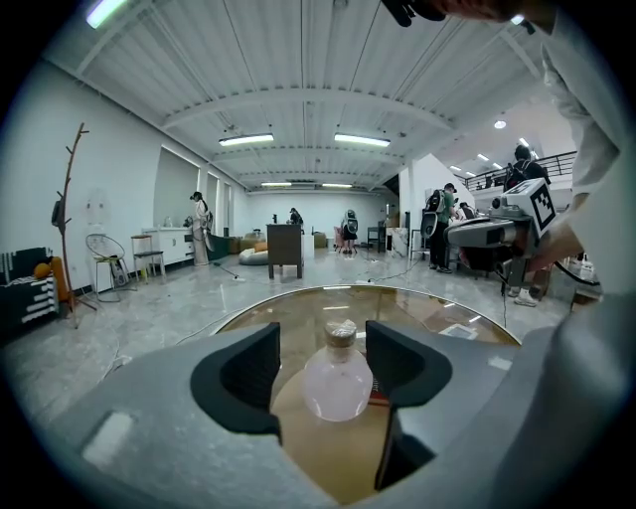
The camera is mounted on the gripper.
Give me the depth of pixel (313, 172).
Answer: The depth is 5.09 m.
Report the depth value at pixel (372, 148).
Answer: I'd say 3.39 m.
Depth to pixel (189, 167), please.
Answer: 2.77 m.
Let me check the distance from pixel (201, 169) to pixel (405, 128).
Answer: Approximately 5.18 m.
Say how far pixel (372, 148) is from pixel (318, 163).
Answer: Straight line: 1.77 m.
